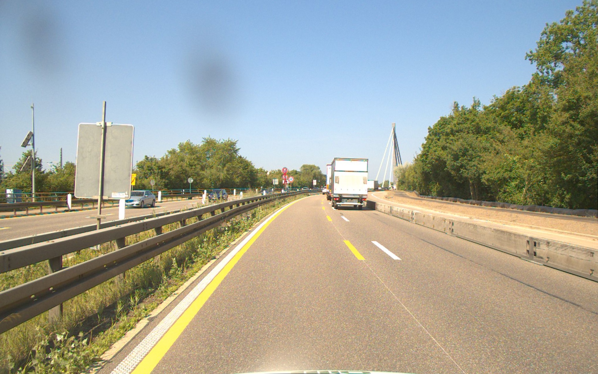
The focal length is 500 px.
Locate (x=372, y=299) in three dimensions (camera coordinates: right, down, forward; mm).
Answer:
(940, 1501, 6869)

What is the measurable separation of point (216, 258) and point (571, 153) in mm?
27413

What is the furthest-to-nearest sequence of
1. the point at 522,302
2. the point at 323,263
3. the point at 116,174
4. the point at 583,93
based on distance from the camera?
the point at 583,93, the point at 116,174, the point at 323,263, the point at 522,302

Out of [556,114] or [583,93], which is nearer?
[583,93]

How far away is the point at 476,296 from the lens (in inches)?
281

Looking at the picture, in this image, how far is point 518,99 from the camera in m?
56.9

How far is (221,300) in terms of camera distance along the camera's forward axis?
663 cm

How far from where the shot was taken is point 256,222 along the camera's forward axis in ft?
66.4

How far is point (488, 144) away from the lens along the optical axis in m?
47.3

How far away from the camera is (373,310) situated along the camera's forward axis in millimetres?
6229

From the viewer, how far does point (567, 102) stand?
2689 cm

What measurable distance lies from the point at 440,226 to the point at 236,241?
815 centimetres

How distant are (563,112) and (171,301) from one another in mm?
30223

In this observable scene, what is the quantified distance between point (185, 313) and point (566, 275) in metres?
6.75

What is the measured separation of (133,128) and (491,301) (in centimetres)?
824

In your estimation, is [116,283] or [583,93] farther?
[583,93]

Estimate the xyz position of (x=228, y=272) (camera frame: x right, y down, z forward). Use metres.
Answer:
(-1.33, 1.48, 8.84)

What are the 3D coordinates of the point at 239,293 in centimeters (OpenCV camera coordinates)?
(-92, 149, 721)

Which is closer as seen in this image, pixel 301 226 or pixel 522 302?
pixel 522 302

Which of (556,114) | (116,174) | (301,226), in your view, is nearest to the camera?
(116,174)

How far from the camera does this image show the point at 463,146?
46.4 meters

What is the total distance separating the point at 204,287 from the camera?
7588 mm

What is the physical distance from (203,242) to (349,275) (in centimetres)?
413
